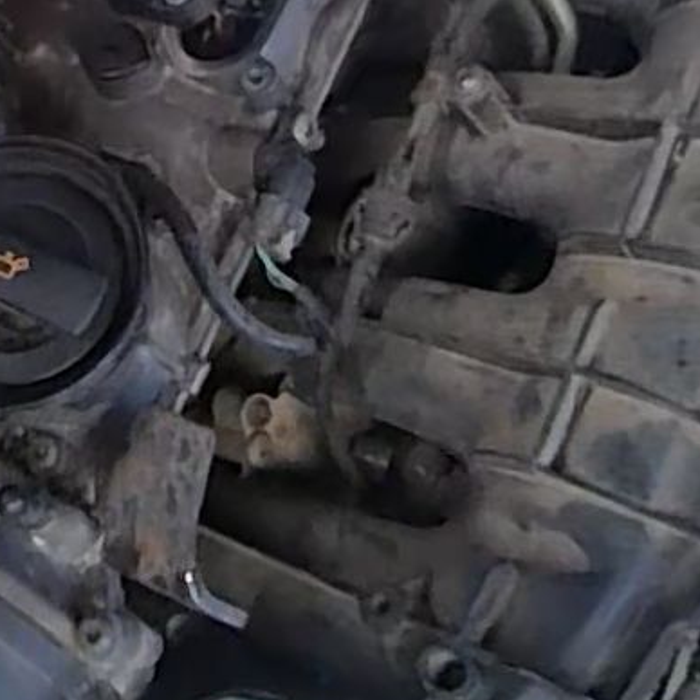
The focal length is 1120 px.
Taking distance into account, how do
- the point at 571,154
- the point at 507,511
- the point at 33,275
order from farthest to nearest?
1. the point at 571,154
2. the point at 507,511
3. the point at 33,275

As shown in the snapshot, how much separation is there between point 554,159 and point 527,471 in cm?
11.4

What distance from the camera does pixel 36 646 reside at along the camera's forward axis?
0.32m

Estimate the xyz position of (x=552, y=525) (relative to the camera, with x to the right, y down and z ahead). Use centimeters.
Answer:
(6.0, 5.2, 34.6)

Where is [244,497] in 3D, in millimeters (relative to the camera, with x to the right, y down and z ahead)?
(-37, 52, 393)

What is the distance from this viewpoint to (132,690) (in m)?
0.36

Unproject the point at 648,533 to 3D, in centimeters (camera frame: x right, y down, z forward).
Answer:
(8.5, 5.3, 33.8)

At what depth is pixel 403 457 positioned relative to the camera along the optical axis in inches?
17.29

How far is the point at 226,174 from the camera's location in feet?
1.23

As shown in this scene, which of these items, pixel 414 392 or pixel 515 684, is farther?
pixel 414 392

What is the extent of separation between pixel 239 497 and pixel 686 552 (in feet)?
0.48

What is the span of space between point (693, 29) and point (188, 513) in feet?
0.77

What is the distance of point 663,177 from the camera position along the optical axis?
1.212ft

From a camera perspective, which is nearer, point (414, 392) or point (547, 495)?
point (547, 495)

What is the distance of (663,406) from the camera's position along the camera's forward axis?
0.35m

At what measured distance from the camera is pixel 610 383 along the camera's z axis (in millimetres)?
346

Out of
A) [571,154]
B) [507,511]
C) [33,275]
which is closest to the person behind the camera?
[33,275]

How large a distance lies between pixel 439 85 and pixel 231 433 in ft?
0.47

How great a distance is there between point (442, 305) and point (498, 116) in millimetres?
72

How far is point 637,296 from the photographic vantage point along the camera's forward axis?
36.5 cm

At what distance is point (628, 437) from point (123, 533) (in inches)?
5.99

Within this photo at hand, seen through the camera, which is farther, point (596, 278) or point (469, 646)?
point (596, 278)

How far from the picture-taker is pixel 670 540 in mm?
339
